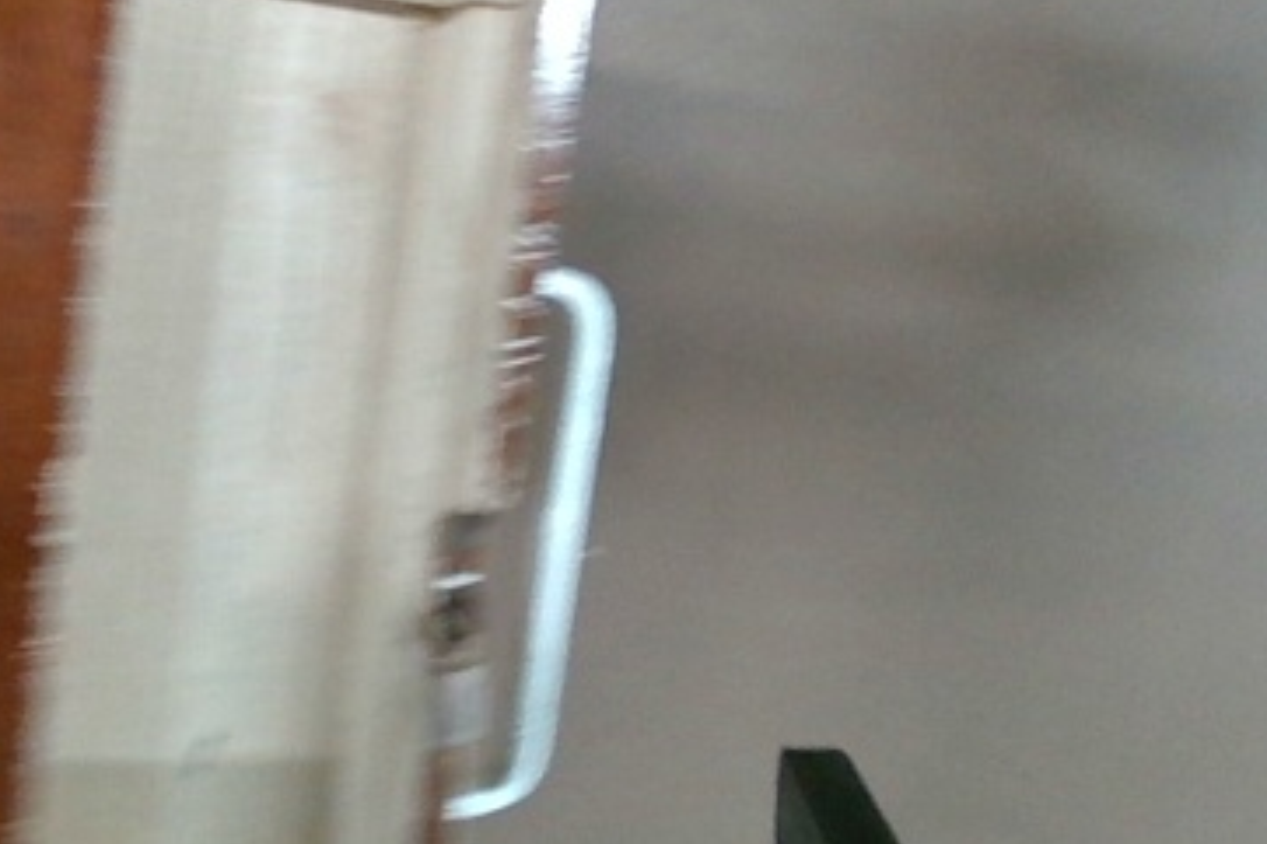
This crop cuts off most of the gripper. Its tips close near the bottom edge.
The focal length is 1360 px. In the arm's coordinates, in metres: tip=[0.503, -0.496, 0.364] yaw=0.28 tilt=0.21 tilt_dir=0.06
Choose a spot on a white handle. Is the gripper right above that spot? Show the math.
White handle: pixel (526, 754)
Spot straight below the gripper: (260, 412)
Error right in the picture: about 0.075 m
Error up in the picture: about -0.107 m
Picture right, in the arm's axes = (cos(yaw), sin(yaw)) = (cos(0.28), sin(0.28)) = (0.961, 0.276)
Picture up, in the arm's axes = (-sin(yaw), cos(yaw)) = (-0.276, 0.961)
Move = error right * picture right + error up * picture up = 0.075 * (0.961, 0.276) + (-0.107) * (-0.276, 0.961) = (0.102, -0.082) m
New position = tip + move = (0.503, -0.496) + (0.102, -0.082) = (0.605, -0.578) m
Distance to move = sqrt(0.102^2 + (-0.082)^2) = 0.131 m
Lined up (within 0.02 m)? 0.131 >= 0.02, so no
